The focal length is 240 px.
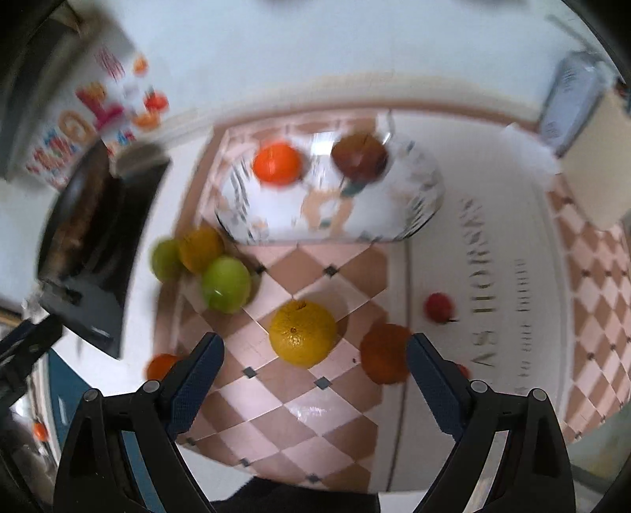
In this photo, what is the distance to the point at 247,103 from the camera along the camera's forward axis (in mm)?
349

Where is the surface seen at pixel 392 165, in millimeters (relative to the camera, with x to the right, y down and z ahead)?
(97, -126, 272)

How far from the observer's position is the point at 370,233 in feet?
0.80

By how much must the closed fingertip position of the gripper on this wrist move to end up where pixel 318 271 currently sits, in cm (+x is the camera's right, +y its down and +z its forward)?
(0.3, -3.3, 13.2)

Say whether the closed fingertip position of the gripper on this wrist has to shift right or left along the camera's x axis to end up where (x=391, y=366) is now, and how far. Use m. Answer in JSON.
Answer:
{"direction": "right", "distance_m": 0.060}

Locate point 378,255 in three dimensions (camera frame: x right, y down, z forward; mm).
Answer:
(68, -13, 252)

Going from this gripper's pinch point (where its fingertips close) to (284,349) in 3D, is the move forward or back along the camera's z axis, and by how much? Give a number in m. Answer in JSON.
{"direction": "forward", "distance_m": 0.064}

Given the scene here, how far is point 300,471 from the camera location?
0.643ft

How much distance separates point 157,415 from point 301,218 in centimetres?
24.8

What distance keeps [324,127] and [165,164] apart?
32.3 cm

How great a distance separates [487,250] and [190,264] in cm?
33.8

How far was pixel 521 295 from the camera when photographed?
0.20 meters

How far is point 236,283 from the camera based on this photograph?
0.23 m

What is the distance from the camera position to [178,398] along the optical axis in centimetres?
6.6

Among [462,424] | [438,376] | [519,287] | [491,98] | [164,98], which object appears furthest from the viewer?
[164,98]

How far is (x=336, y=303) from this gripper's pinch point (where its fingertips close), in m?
0.12

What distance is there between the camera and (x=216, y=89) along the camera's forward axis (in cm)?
32.0

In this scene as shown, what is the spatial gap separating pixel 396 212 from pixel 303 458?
11.22 inches

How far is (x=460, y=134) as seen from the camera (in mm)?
279

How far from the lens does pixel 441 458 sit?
0.17 metres

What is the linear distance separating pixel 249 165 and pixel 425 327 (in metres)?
0.30

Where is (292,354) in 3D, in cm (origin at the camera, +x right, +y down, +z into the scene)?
(-1.8, 7.1, 19.2)

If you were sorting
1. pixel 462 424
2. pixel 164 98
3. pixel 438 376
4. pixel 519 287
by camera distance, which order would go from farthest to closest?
1. pixel 164 98
2. pixel 519 287
3. pixel 438 376
4. pixel 462 424

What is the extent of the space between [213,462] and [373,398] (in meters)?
0.22

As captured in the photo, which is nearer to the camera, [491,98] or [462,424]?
[462,424]

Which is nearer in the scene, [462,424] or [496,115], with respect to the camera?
[462,424]

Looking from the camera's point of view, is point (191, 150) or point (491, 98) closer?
point (491, 98)
